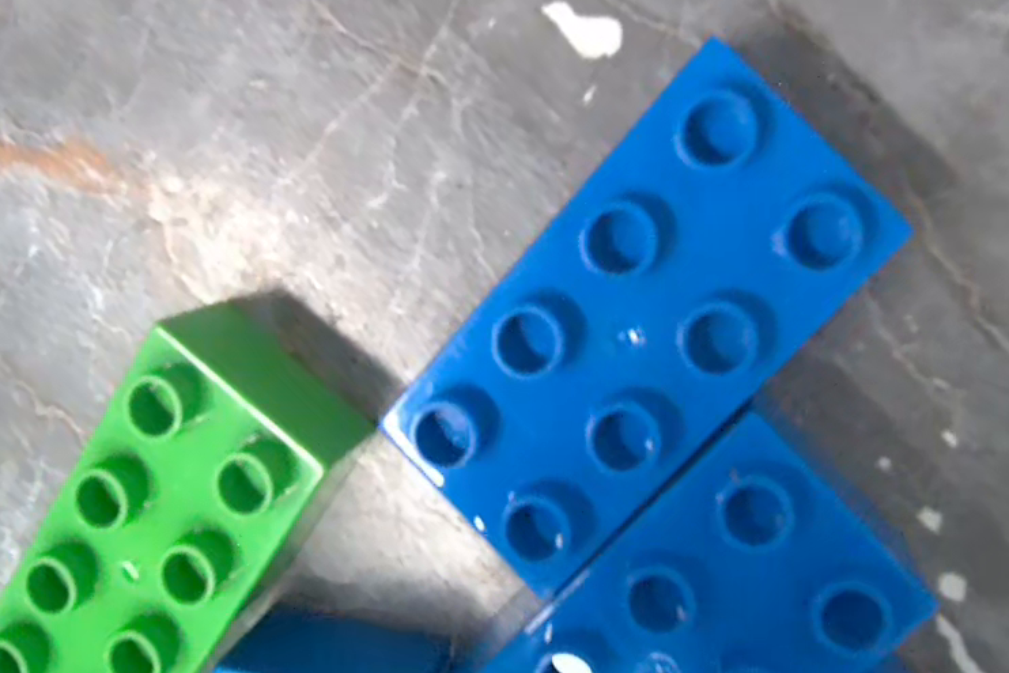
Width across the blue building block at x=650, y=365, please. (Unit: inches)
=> Close to 1.2 in.
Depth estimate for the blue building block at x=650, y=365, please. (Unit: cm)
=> Depth: 11.3 cm.
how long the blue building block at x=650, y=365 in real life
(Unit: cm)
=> 6.4 cm, roughly.
